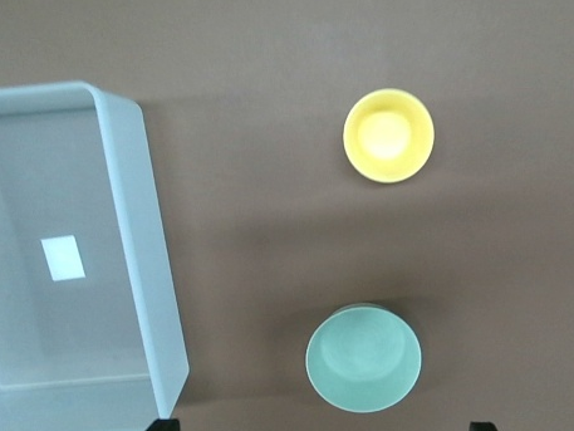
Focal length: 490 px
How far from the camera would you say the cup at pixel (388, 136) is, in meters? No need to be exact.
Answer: I'd estimate 0.48 meters.
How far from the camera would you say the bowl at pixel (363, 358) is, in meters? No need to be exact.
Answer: I'd estimate 0.55 meters.
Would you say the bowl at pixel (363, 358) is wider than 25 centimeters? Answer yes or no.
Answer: no
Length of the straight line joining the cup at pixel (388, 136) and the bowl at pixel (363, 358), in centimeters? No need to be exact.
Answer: They're about 25 centimeters apart.
